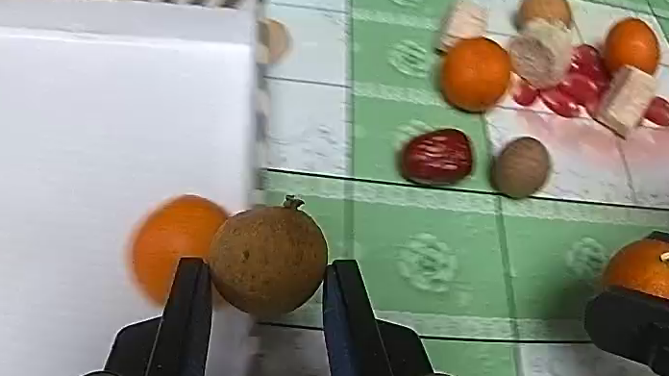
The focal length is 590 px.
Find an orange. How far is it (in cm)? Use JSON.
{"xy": [183, 228], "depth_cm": 16.1}
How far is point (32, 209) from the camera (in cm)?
19.3
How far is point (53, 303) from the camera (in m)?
0.172
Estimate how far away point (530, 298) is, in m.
0.187
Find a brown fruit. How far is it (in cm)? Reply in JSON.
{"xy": [268, 258], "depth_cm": 11.3}
